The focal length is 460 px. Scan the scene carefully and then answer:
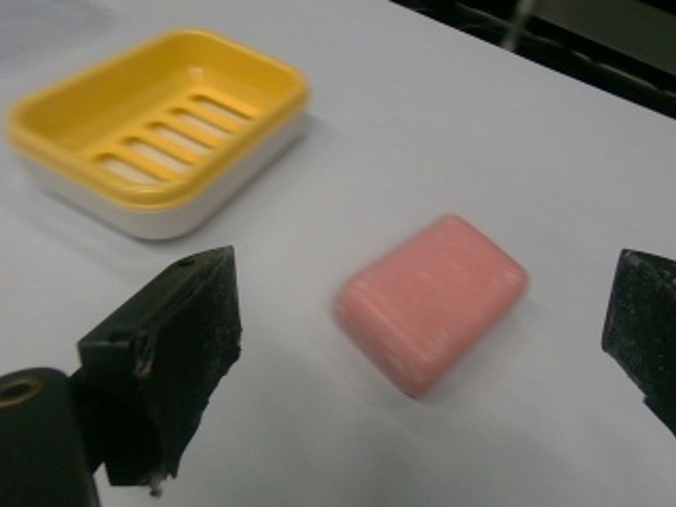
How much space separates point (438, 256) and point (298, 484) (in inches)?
4.14

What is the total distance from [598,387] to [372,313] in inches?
4.51

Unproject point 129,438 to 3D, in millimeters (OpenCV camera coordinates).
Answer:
(-29, 26, 67)

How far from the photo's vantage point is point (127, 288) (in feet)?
0.67

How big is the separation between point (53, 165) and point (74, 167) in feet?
0.04

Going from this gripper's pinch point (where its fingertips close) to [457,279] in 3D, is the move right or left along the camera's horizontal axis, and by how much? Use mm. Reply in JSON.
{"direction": "right", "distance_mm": 33}

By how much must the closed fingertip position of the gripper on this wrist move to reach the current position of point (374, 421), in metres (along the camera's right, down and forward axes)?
(-0.003, 0.060, 0.069)

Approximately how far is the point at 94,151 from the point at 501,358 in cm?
22.0

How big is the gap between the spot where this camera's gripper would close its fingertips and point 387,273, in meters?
0.08

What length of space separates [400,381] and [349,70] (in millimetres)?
250

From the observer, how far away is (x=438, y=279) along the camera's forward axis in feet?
0.62

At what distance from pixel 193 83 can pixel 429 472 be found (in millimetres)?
249

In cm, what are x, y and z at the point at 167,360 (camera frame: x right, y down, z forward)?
(-2.5, 1.6, 6.9)

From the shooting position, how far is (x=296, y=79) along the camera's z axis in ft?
0.85

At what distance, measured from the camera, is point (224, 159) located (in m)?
0.22

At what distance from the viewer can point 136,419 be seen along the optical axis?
0.07 meters

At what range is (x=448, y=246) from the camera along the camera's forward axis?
0.20 metres

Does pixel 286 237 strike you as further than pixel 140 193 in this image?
Yes

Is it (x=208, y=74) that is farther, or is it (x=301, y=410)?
(x=208, y=74)

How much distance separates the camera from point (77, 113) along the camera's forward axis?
0.24m

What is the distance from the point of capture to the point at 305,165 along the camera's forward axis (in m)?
0.27

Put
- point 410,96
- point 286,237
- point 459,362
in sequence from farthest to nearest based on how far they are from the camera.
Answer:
point 410,96, point 286,237, point 459,362

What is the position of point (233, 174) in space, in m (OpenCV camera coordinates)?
(-0.050, -0.038, 0.225)

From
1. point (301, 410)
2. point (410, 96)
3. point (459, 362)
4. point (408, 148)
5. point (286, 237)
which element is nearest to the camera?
point (301, 410)

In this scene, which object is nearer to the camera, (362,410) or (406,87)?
(362,410)

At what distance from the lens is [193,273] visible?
8.3 centimetres

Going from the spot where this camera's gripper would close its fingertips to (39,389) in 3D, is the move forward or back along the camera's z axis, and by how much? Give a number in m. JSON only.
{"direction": "back", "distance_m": 0.049}
